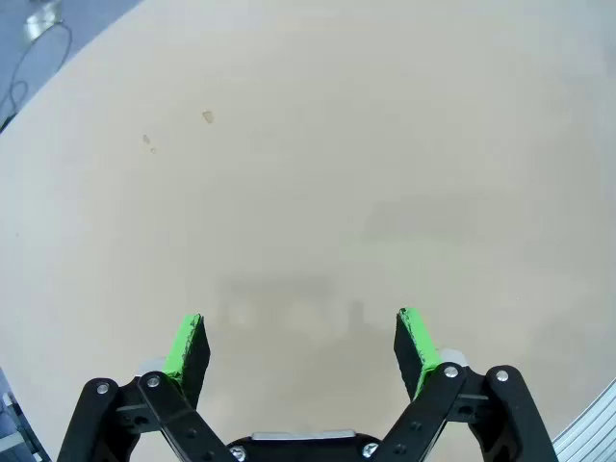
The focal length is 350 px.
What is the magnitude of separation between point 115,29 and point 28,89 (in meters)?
1.321

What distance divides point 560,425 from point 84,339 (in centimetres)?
44.6

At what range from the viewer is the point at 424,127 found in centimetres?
25.8

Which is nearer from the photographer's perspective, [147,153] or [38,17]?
[147,153]

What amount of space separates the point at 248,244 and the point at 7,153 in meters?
0.309

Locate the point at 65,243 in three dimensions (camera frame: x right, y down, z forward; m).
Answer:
(-0.216, 0.005, 0.272)

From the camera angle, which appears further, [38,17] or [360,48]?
[38,17]

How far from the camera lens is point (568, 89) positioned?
251 millimetres

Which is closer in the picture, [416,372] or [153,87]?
[416,372]

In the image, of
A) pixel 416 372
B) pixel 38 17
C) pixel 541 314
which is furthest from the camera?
pixel 38 17

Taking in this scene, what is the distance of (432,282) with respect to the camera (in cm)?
24.7

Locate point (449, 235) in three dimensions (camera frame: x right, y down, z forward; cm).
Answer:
(11.3, -0.2, 24.9)

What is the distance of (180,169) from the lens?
27.0 cm

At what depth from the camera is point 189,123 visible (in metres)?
0.273

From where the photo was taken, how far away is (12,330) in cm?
26.7

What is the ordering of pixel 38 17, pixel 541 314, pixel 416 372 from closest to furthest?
pixel 416 372 < pixel 541 314 < pixel 38 17

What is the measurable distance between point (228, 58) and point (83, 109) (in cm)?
15.5

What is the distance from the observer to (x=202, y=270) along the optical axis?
0.261 meters

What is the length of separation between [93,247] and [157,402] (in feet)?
0.774

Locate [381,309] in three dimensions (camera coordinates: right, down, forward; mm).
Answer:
(60, 52, 248)

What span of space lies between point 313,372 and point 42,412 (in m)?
0.287

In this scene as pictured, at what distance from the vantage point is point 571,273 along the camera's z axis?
0.239 m

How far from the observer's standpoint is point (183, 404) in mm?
84
